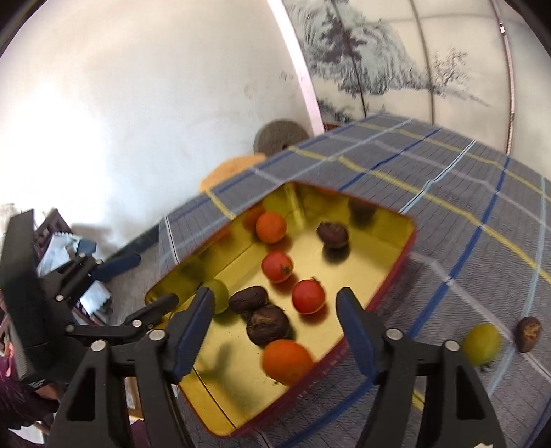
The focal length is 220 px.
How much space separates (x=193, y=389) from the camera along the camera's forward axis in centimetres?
14.8

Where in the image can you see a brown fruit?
(529, 332)

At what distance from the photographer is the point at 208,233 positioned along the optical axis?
1.083ft

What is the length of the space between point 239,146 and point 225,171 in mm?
694

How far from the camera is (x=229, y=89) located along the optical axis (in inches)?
52.20

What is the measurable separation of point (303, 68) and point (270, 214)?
1.65m

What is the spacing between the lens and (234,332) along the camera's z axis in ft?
0.64

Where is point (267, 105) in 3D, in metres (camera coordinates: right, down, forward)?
(-0.061, -0.915, 1.504)

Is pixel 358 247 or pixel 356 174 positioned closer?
pixel 358 247

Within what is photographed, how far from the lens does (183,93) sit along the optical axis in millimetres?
1204

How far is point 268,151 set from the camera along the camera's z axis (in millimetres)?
1589

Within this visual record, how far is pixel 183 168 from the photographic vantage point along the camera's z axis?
1.47m

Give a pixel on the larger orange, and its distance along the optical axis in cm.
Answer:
(287,360), 12.6 cm

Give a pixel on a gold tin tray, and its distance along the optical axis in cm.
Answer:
(389, 276), 14.1 cm

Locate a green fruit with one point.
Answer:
(482, 344)

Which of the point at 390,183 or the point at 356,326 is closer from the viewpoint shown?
the point at 356,326

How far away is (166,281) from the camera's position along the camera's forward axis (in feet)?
0.70

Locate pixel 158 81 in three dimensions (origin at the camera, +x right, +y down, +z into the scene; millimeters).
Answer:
(-775, -970, 1077)

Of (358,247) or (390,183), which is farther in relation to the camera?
(390,183)

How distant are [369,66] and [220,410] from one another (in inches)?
57.36

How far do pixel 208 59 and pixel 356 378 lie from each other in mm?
1709
